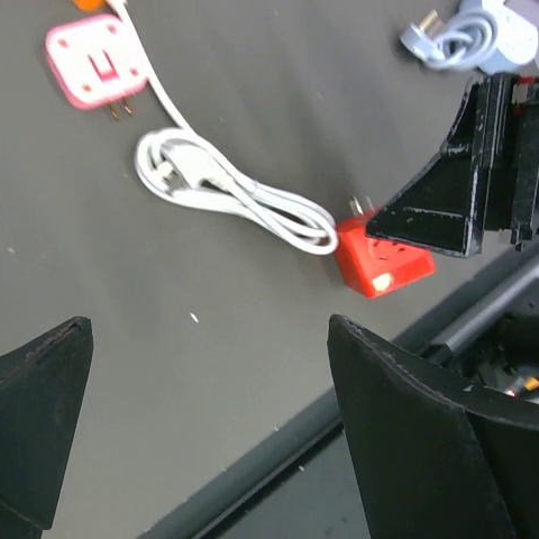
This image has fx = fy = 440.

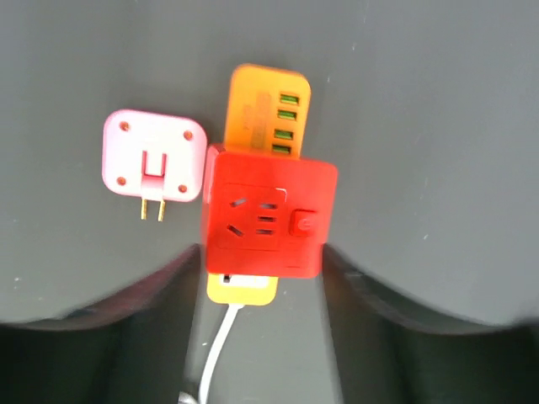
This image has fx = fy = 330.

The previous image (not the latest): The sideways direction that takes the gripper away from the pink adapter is right.
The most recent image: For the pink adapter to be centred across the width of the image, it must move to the right.
